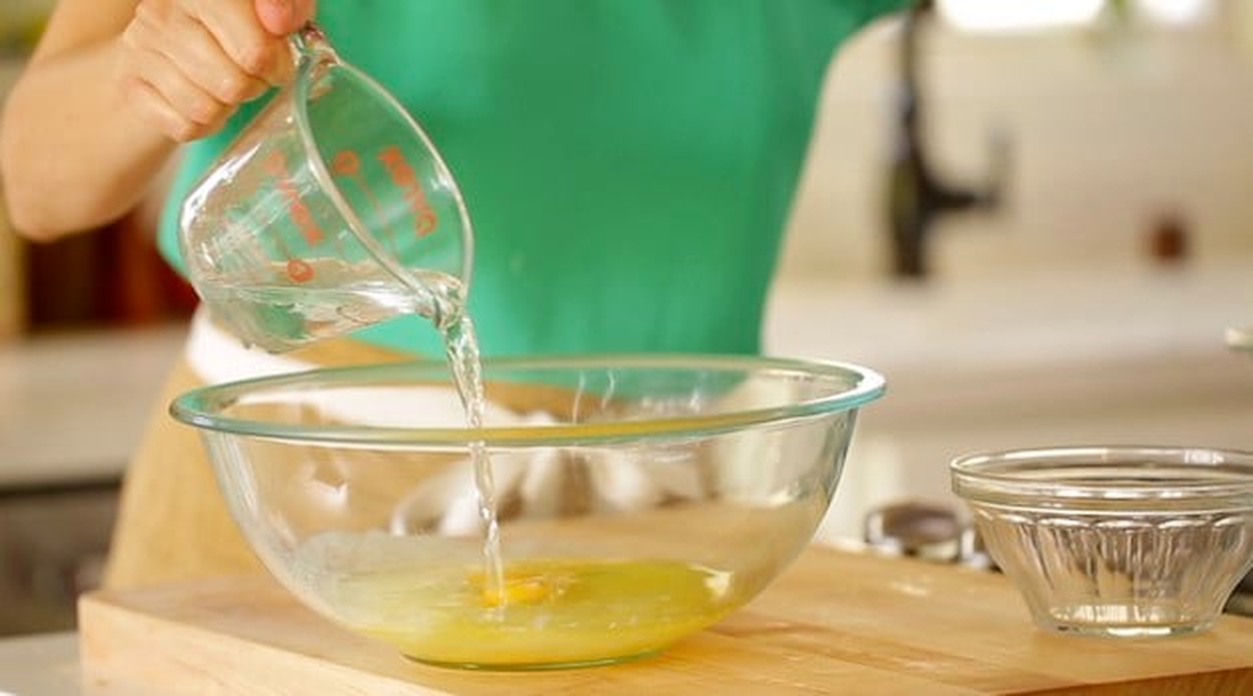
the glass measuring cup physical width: 0.10 meters
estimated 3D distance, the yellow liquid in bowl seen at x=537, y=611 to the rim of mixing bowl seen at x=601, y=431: 0.09 meters
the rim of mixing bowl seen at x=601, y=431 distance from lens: 1.25 meters
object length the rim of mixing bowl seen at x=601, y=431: 0.25 meters
